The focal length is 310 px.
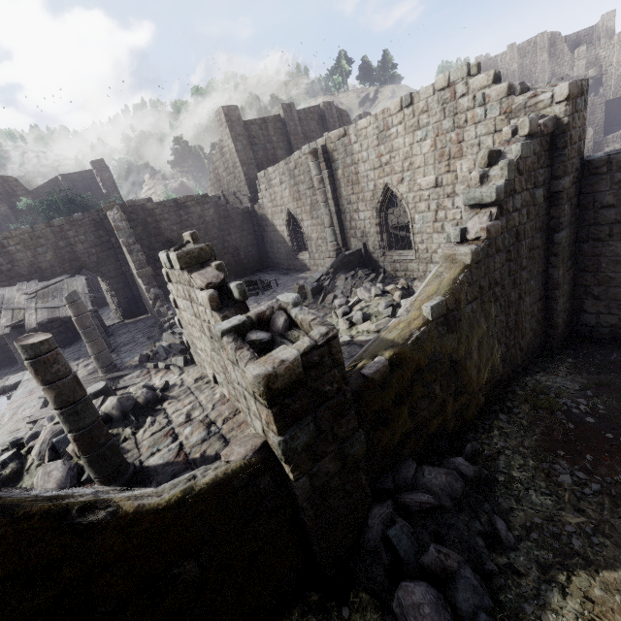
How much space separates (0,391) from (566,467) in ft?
63.9

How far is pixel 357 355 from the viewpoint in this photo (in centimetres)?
620

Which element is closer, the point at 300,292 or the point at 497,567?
the point at 497,567

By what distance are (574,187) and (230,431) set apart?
11.3 meters

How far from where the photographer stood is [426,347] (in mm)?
6496

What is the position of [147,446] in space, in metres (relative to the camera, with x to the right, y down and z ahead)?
(-3.78, 3.17, 7.22)

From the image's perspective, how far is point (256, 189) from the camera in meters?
24.0

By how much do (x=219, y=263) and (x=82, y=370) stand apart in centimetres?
1121

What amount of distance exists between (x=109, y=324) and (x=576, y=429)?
23367mm

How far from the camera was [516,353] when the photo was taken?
9.10 meters

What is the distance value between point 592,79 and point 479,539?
231 ft

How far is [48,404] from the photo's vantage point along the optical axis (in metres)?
10.7

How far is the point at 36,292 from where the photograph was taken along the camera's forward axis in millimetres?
14773

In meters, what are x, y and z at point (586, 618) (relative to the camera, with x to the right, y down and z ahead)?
(3.86, 4.31, 4.34)

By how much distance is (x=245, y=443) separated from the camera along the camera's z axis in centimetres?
472

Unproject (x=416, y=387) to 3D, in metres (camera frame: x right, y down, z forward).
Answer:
(2.19, 1.59, 6.39)

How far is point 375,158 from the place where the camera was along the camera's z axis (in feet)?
43.5

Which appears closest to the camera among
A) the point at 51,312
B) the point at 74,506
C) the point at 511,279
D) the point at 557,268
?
the point at 74,506

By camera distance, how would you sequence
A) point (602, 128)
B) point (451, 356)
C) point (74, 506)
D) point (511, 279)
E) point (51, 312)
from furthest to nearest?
1. point (602, 128)
2. point (51, 312)
3. point (511, 279)
4. point (451, 356)
5. point (74, 506)

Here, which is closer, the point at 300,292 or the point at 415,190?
the point at 415,190

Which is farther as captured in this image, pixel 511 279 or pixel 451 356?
pixel 511 279

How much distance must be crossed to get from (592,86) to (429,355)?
68.8m

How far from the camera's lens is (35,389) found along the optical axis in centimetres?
1153
